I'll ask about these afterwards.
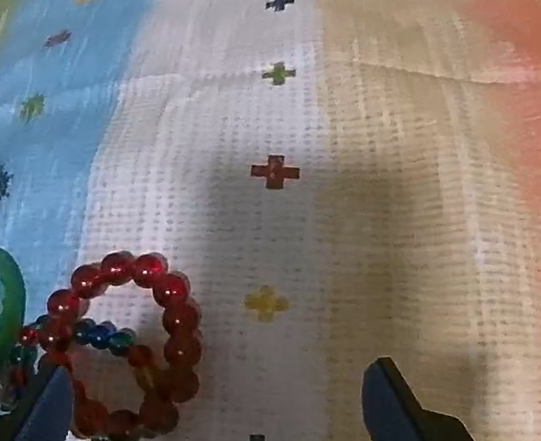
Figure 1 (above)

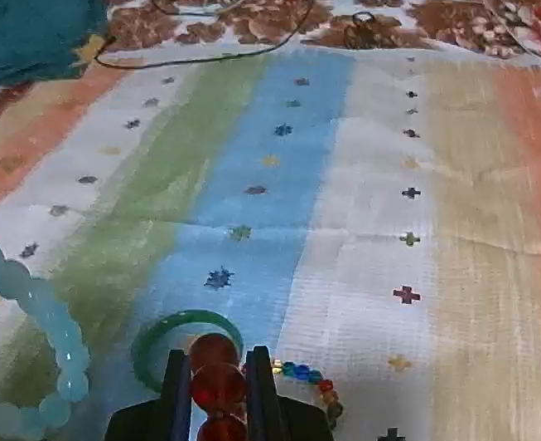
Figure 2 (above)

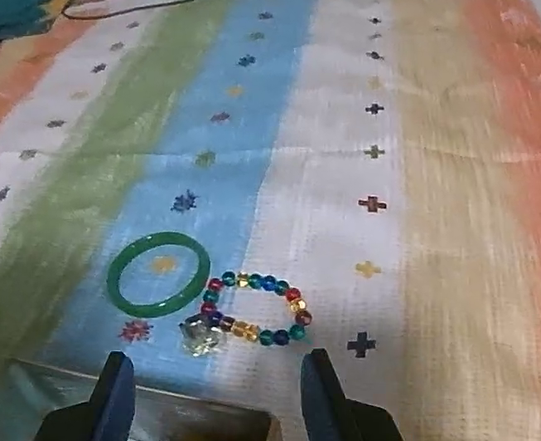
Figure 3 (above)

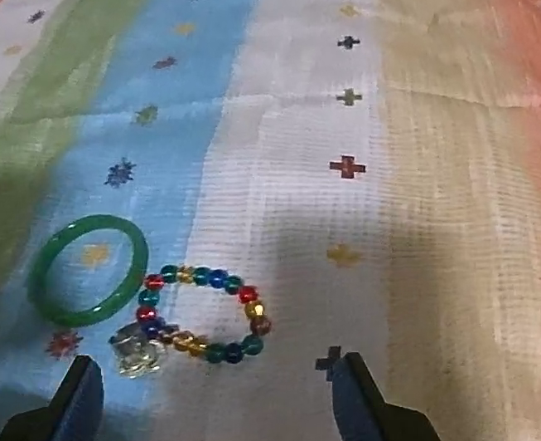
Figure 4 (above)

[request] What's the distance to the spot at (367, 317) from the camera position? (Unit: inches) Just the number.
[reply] 9
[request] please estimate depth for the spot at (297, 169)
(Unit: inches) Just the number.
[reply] 11
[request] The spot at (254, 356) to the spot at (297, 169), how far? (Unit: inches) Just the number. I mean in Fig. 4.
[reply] 4
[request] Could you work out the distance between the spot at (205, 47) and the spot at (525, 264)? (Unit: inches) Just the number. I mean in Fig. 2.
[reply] 24
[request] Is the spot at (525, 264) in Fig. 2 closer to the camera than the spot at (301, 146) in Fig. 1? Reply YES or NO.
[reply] NO
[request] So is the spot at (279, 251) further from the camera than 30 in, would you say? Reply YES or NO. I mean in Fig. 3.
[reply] NO
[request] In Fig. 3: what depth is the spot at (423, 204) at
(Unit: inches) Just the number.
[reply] 14
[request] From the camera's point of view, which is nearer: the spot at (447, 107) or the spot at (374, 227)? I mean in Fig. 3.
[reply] spot at (374, 227)
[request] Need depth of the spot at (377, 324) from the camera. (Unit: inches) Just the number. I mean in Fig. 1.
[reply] 7
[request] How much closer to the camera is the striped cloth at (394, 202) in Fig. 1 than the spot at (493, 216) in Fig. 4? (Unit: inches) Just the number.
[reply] 2
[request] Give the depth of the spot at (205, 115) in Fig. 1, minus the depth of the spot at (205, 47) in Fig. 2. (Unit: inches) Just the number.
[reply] -22
